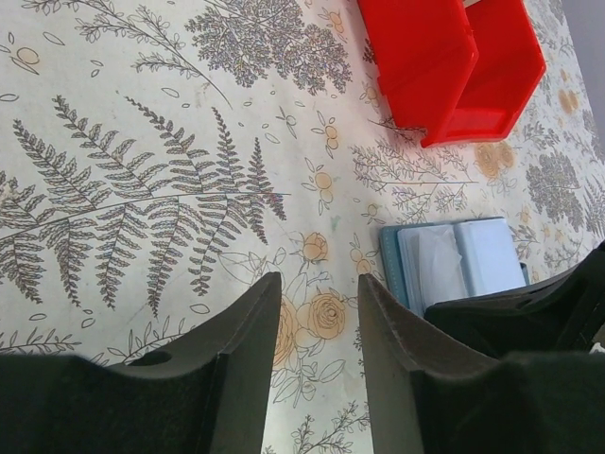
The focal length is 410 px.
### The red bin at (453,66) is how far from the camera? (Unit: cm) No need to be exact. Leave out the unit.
26

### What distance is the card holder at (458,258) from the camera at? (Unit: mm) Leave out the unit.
300

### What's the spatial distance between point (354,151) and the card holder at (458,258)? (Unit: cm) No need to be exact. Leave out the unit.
11

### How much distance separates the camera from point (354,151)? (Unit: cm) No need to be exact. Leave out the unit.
28

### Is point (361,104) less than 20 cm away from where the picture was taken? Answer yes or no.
No

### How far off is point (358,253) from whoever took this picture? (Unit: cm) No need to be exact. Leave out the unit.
26

